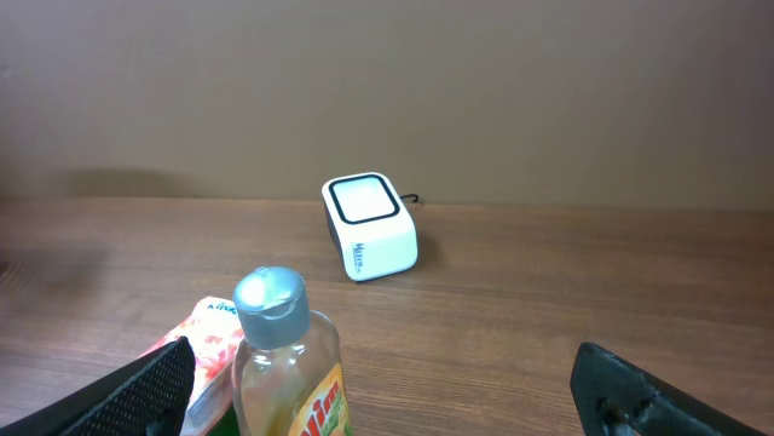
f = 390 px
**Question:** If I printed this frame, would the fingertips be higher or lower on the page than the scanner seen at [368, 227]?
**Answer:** lower

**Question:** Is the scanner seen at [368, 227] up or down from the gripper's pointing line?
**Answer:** down

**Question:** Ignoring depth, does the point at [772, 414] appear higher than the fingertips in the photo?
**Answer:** no

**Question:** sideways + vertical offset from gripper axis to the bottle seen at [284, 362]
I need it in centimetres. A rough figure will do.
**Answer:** 4 cm left / 6 cm down

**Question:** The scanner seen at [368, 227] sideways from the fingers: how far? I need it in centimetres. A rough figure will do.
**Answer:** 2 cm left

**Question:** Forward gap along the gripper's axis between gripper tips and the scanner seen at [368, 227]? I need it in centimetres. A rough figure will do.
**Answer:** 33 cm

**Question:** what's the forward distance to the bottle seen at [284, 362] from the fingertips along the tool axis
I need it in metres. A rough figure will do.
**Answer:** 0.06 m

